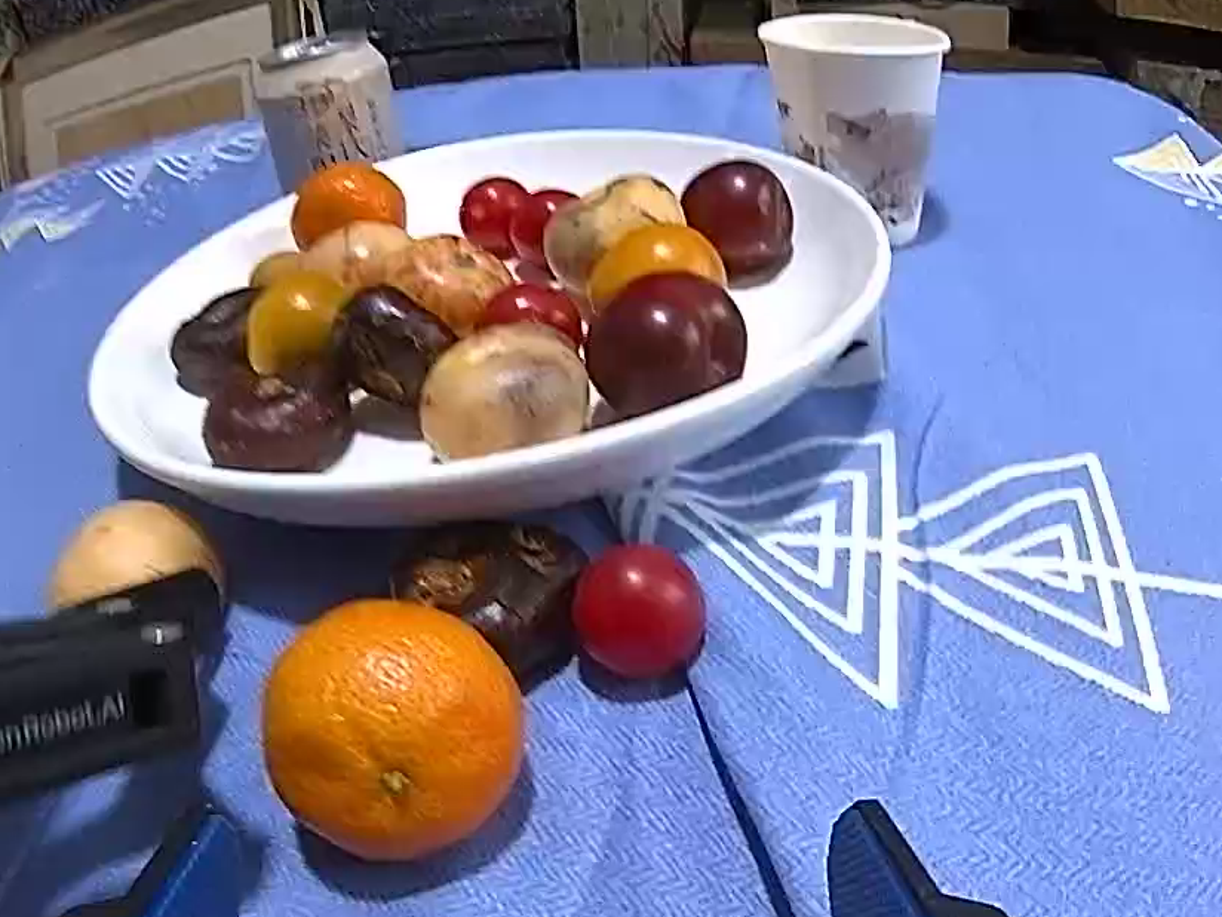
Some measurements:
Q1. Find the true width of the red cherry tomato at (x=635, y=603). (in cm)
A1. 2.6cm

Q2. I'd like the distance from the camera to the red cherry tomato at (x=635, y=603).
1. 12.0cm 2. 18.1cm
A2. 2.

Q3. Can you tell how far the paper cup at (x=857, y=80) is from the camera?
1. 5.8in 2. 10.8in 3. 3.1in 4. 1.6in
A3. 2.

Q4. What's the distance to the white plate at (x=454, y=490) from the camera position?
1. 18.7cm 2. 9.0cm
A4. 1.

